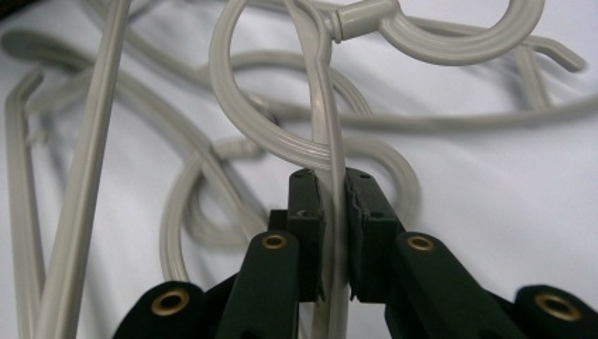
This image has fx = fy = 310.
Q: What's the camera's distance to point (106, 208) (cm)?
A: 17.4 cm
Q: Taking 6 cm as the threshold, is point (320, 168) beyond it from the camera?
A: yes
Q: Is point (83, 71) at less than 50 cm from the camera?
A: yes
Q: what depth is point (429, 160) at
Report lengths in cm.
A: 17.6 cm
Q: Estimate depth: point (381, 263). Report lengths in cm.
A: 7.3 cm
